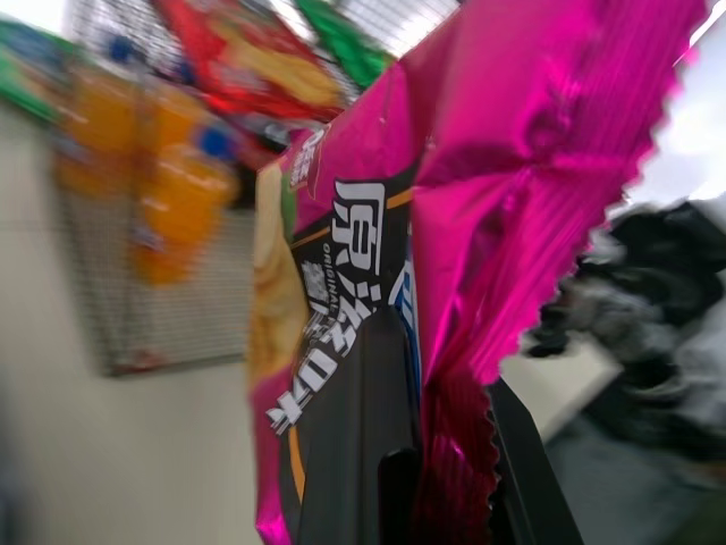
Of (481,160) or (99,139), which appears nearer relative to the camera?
(481,160)

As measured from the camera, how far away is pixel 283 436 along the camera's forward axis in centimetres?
13.1

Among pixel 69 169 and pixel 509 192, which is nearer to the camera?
pixel 509 192

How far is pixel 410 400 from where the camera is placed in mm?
66

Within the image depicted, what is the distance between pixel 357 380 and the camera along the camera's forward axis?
6.7 cm

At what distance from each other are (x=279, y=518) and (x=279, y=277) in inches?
2.98

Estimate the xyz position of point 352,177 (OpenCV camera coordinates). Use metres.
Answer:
(-0.002, -0.024, 0.107)

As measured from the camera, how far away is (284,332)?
0.155 meters

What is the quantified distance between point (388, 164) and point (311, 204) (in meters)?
0.042

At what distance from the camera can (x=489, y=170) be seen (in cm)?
6.4

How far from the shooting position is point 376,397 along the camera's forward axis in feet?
0.211

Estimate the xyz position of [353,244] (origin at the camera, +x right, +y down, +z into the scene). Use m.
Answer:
(-0.002, -0.008, 0.109)

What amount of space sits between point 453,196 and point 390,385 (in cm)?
3.0

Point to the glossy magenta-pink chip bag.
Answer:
[478, 226]

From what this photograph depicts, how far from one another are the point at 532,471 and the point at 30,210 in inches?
17.62

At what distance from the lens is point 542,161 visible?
6.1 cm

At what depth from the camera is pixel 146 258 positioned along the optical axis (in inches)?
15.44
